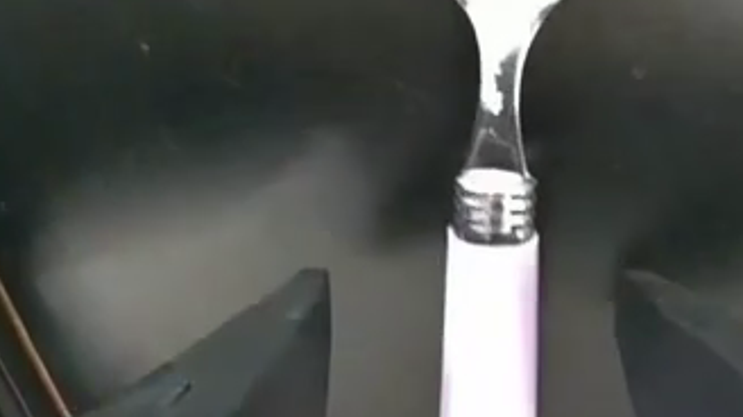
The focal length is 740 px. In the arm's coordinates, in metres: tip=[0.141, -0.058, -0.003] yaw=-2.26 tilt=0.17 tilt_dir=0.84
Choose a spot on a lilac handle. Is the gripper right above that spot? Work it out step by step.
Lilac handle: at (490, 298)
Spot straight below the gripper: (477, 300)
Offset right in the image ≈ 0.001 m
Offset up in the image ≈ 0.005 m
Image right, in the arm's axes = (cos(yaw), sin(yaw)) = (cos(-2.26), sin(-2.26)) = (-0.636, -0.772)
Image up, in the arm's axes = (-sin(yaw), cos(yaw)) = (0.772, -0.636)
Move = offset right × image right + offset up × image up = 0.001 × (-0.636, -0.772) + 0.005 × (0.772, -0.636) = (0.003, -0.004) m
New position = tip + move = (0.141, -0.058) + (0.003, -0.004) = (0.144, -0.062) m
Distance to move = √(0.003² + (-0.004)²) = 0.005 m
Lined up (within 0.02 m)? 0.005 < 0.02, so yes
